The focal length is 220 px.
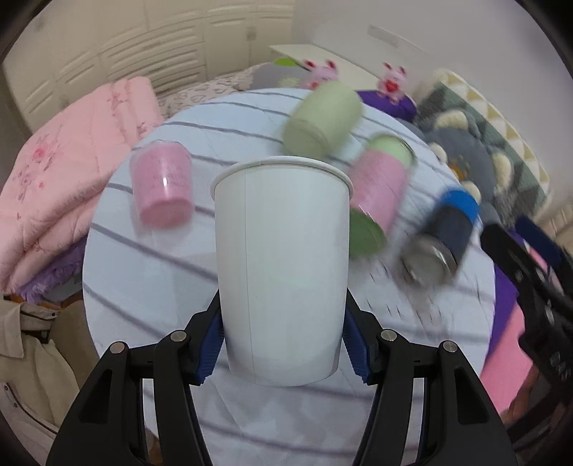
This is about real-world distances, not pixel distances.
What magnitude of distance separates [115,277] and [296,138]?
0.25 m

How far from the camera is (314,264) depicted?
3.42 inches

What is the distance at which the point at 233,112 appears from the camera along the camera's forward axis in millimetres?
295

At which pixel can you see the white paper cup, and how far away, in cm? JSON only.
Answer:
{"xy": [283, 265], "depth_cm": 8.4}

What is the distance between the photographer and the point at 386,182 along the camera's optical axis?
6.79 inches

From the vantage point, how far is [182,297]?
175 mm

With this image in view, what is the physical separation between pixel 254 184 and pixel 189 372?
0.249 ft

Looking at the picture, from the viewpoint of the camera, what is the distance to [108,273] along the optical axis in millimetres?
175

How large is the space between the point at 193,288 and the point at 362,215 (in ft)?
0.50

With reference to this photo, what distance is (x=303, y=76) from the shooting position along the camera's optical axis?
2.964 feet

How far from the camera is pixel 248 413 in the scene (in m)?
0.13

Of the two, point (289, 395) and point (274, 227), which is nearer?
point (274, 227)

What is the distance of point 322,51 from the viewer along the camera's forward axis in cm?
117.5

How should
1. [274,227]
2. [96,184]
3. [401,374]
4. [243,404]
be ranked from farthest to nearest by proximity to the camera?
[96,184], [243,404], [274,227], [401,374]

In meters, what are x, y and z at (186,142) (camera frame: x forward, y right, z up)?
(0.260, -0.128, 0.126)

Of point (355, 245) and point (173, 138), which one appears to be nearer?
point (355, 245)

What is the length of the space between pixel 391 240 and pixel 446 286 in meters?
0.09

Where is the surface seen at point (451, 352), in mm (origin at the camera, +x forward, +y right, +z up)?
(57, 65, -45)
